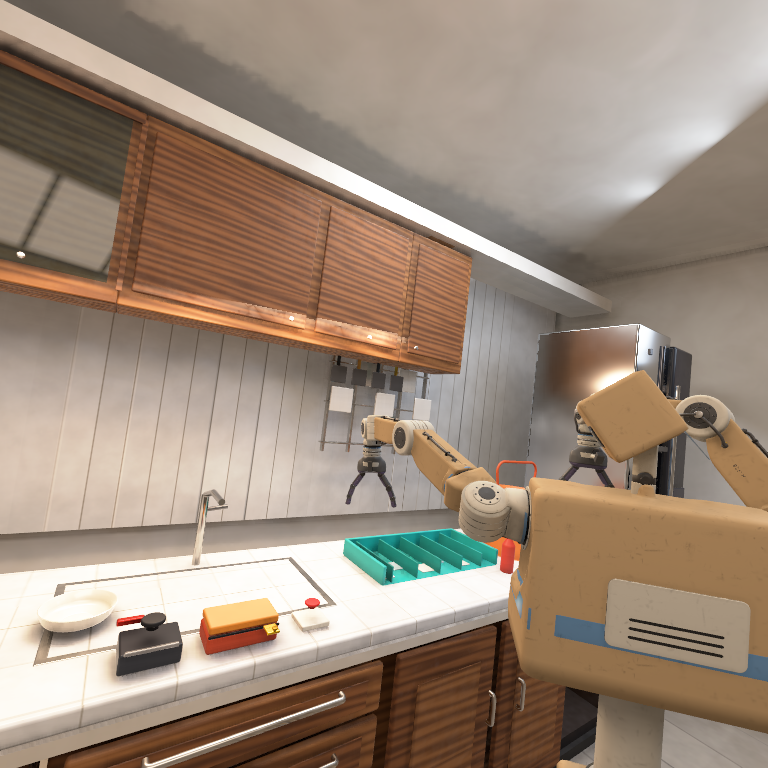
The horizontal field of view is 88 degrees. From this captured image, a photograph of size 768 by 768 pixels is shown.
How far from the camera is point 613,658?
0.603 metres

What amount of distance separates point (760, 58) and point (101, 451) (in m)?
3.220

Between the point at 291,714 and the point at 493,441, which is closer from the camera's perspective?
the point at 291,714

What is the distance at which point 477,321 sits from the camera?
3402mm

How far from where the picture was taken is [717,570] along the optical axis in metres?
0.588

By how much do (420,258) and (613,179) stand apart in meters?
1.175

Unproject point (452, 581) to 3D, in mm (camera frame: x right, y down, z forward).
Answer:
(290, 835, 1667)

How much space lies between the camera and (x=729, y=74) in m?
1.537

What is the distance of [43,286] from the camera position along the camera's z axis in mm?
1411

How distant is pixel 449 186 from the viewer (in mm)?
2508

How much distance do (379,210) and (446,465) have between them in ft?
5.723

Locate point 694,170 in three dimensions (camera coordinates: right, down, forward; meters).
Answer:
(1.652, -1.136, 2.097)

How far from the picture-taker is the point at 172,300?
5.338 ft

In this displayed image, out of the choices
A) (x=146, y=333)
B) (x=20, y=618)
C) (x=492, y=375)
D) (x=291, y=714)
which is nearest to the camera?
(x=291, y=714)

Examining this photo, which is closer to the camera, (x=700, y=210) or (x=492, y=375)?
(x=700, y=210)

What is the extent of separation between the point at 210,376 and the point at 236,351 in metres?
0.203

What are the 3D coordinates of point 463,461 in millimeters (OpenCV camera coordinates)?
(176, 171, 872)

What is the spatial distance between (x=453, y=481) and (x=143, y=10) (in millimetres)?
2139

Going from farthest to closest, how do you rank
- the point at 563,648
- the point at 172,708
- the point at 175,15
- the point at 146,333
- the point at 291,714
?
the point at 146,333 > the point at 175,15 > the point at 291,714 > the point at 172,708 > the point at 563,648

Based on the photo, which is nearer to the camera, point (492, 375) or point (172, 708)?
point (172, 708)

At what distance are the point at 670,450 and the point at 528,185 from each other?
188.3 cm

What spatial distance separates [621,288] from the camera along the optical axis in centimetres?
356.2

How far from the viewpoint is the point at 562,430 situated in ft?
8.614
